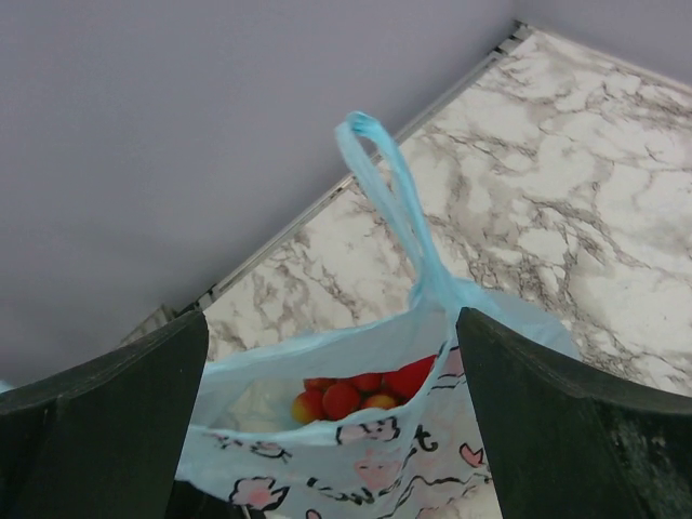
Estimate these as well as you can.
If I wanted my jaws lined up with the bag at <404, 460>, how far would I slide sideways? (in metres) A rough figure will do.
=> Right 0.05 m
